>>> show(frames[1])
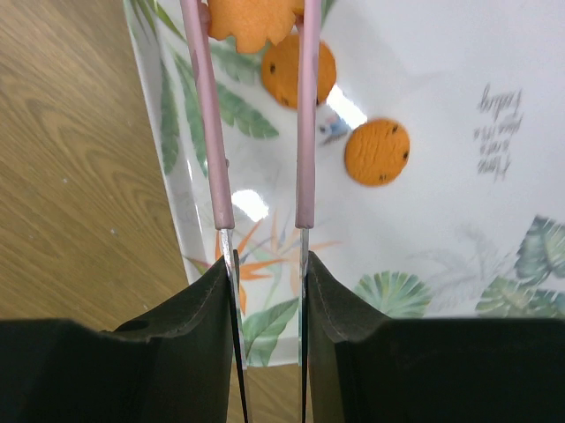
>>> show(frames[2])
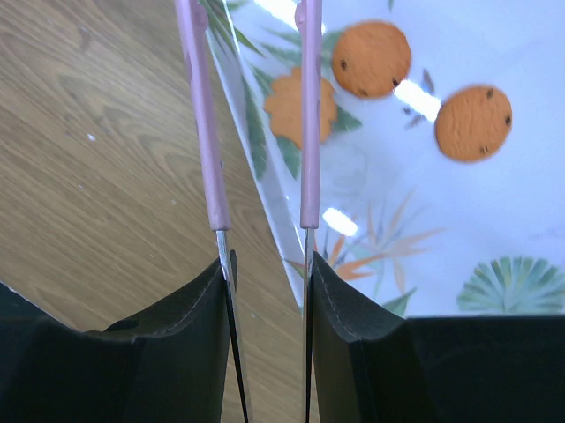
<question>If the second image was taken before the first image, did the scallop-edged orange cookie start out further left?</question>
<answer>no</answer>
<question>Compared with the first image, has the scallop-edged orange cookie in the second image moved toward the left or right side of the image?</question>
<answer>right</answer>
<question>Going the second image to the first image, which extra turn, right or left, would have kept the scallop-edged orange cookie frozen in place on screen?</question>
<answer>left</answer>
